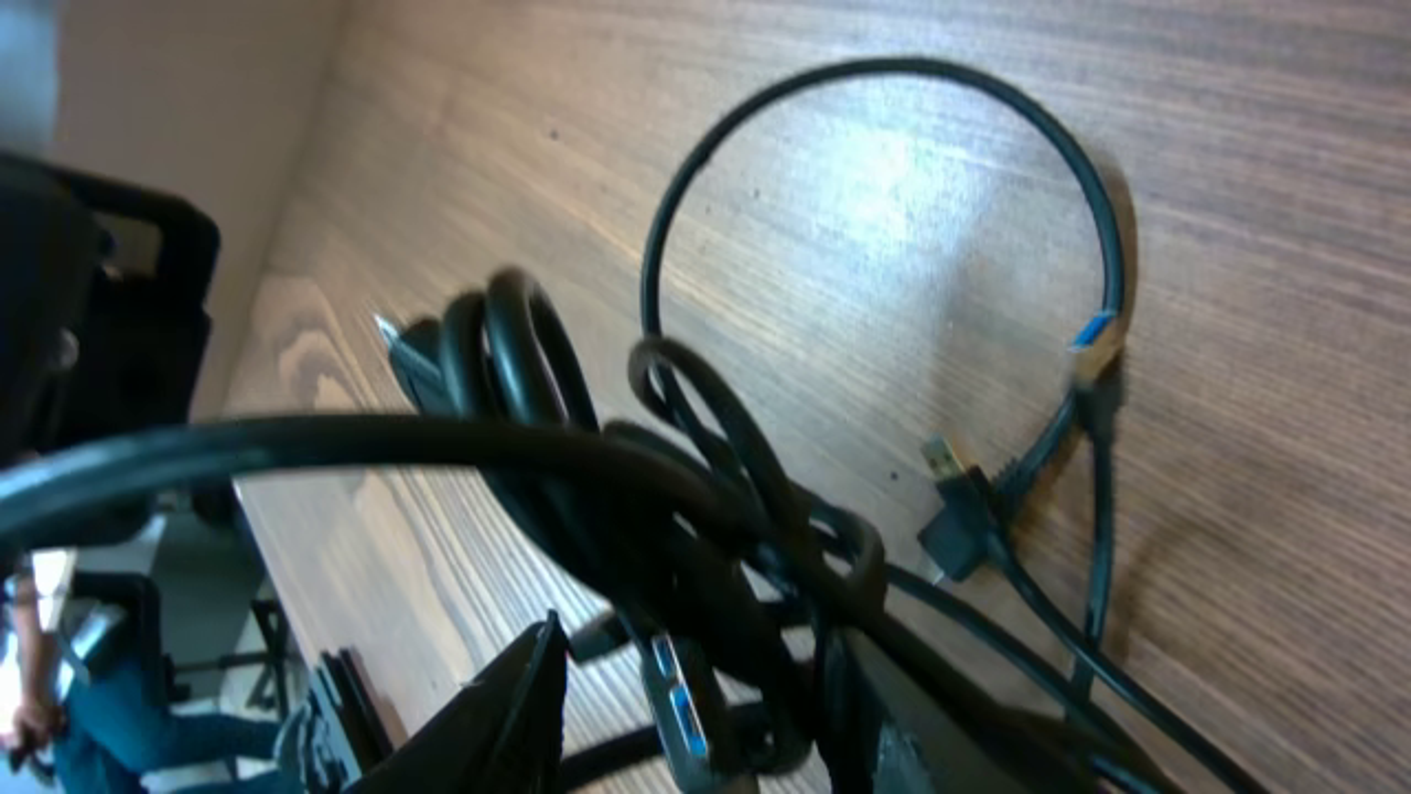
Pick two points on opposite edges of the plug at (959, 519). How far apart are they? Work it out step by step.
Real size ≈ 4.1 cm
Endpoints: (957, 581), (963, 457)
Size in pixels = √((963 − 957)² + (581 − 457)²) = 124 px
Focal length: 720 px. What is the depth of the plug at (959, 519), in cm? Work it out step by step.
Distance from the camera = focal length × real size / size in pixels = 720 × 4.1 / 124 = 23.8 cm
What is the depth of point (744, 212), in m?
0.322
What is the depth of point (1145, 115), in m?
0.221
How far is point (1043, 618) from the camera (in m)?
0.219
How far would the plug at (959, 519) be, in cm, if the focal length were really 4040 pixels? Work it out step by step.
Distance from the camera = focal length × real size / size in pixels = 4040 × 4.1 / 124 = 133.6 cm
